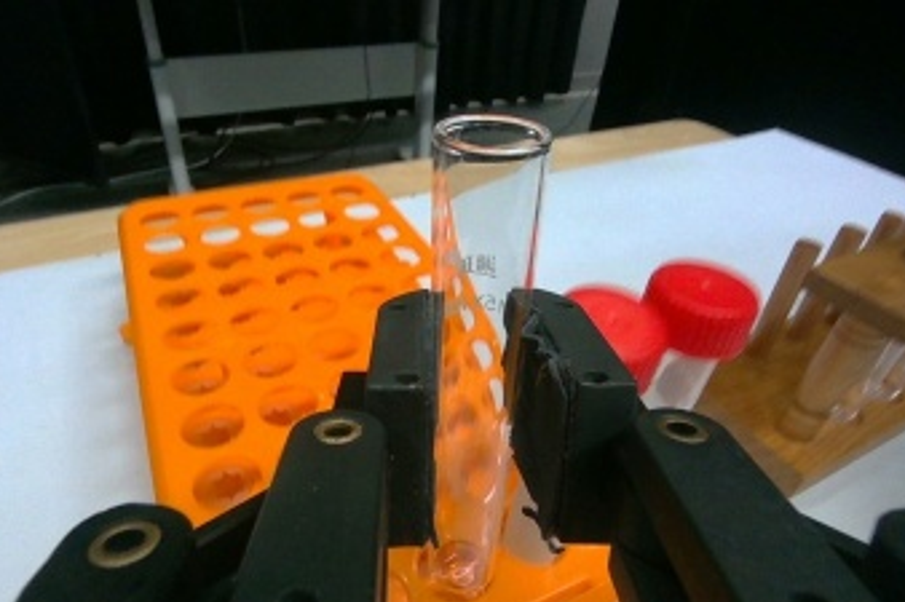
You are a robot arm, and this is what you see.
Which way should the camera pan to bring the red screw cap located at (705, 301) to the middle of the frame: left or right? Right.
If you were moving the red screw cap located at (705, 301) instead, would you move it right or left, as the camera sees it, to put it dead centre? Left.
